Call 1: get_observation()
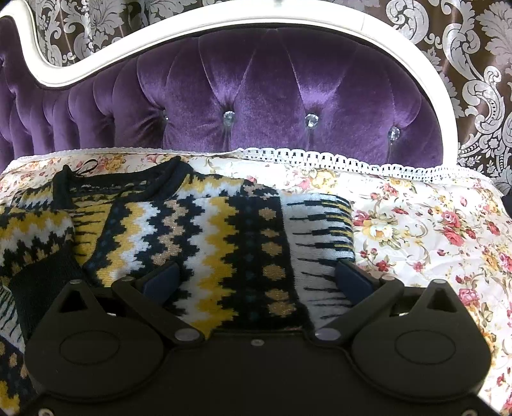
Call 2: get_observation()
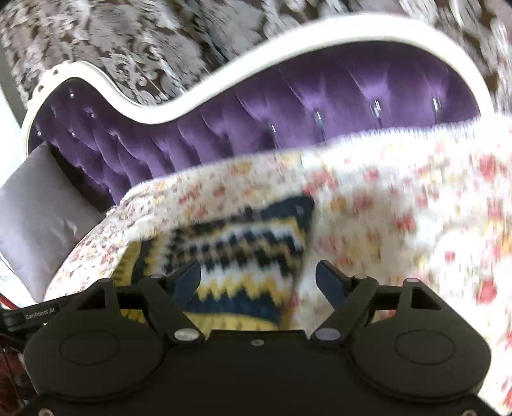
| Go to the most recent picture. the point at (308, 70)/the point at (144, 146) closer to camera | The point at (308, 70) |
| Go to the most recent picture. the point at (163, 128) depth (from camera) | 51.7cm |
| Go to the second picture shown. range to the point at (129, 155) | 57.8cm |
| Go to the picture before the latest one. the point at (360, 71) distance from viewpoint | 20.1cm |
